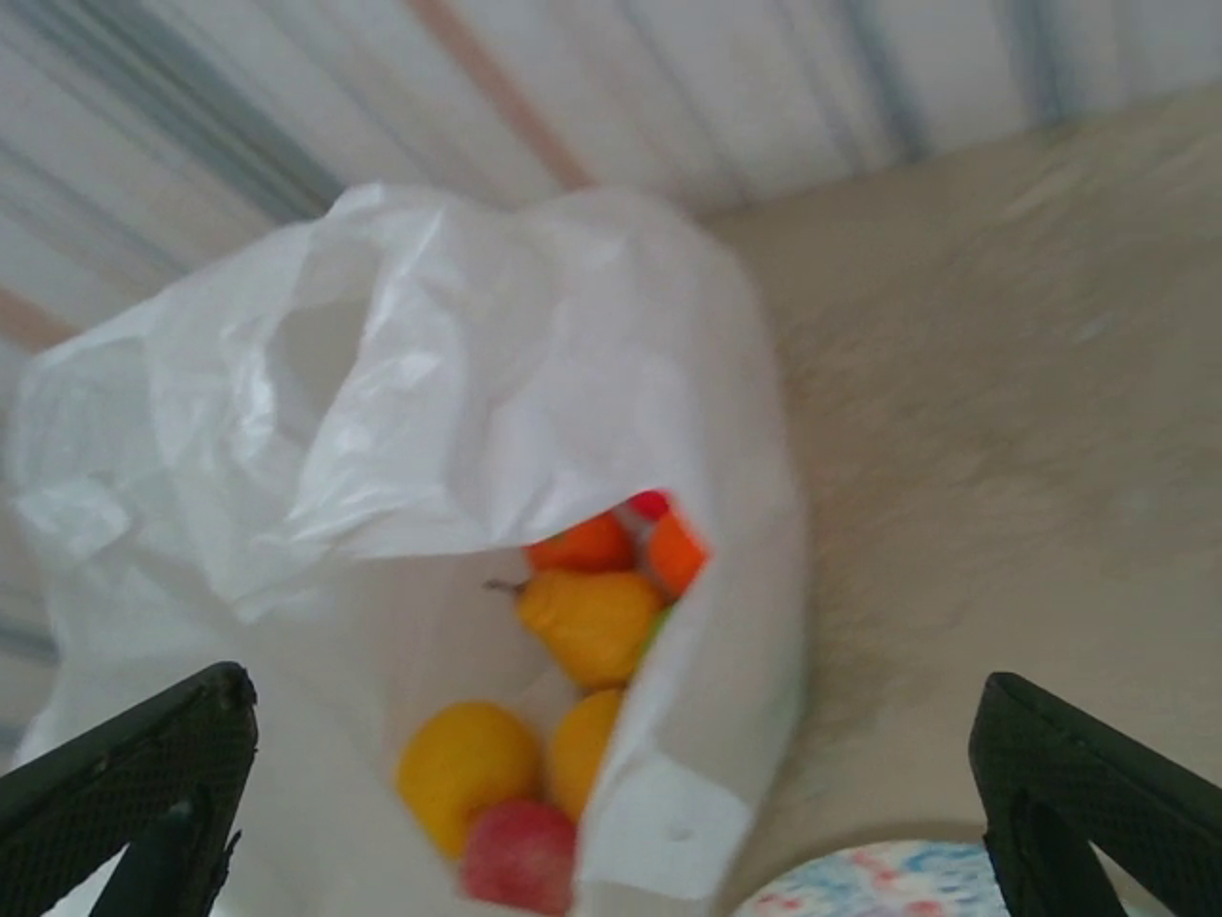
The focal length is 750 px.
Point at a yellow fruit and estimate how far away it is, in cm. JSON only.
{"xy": [472, 759], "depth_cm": 39.8}
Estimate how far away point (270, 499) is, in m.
0.270
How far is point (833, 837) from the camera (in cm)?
32.4
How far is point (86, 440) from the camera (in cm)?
30.9
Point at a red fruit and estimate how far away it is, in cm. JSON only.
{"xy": [520, 858], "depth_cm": 33.8}
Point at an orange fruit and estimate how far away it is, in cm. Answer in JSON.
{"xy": [596, 545], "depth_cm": 43.4}
